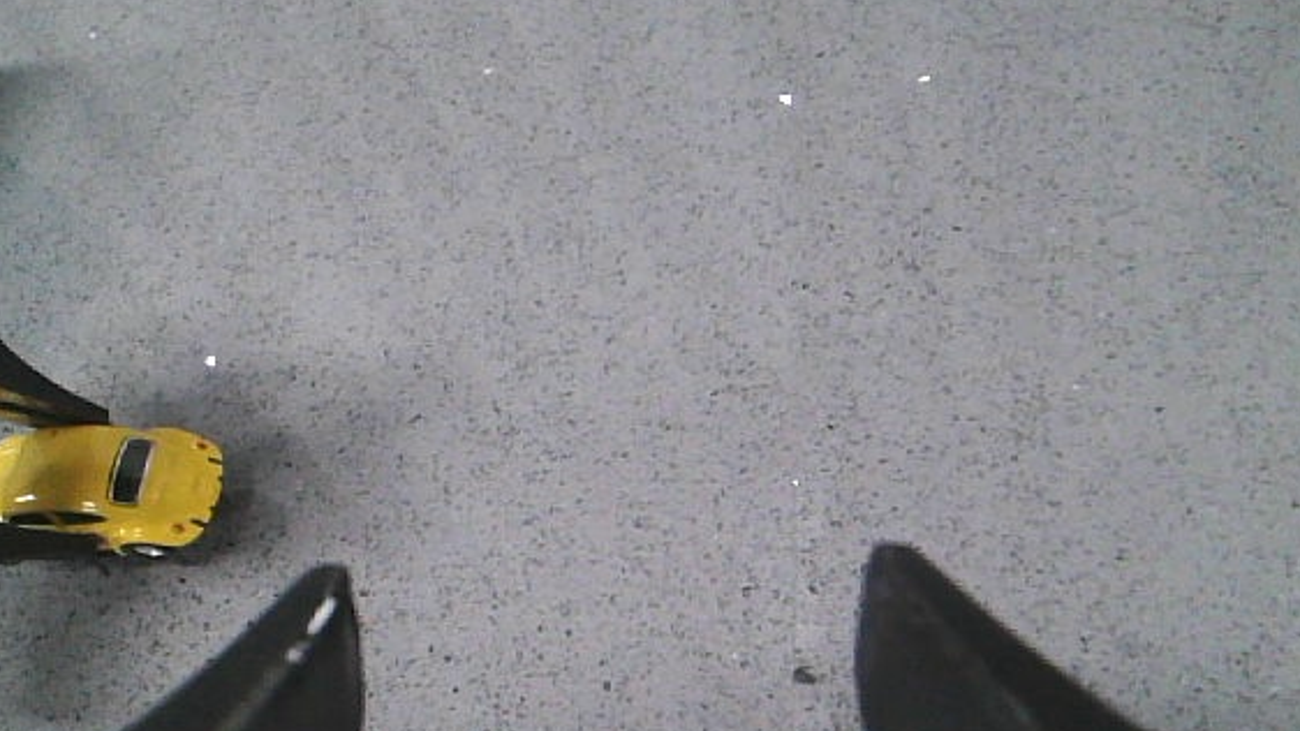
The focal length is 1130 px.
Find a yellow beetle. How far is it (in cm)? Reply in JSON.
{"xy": [139, 489], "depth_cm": 39.5}
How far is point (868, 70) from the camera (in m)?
0.484
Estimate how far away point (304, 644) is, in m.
0.096
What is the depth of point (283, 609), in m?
0.100
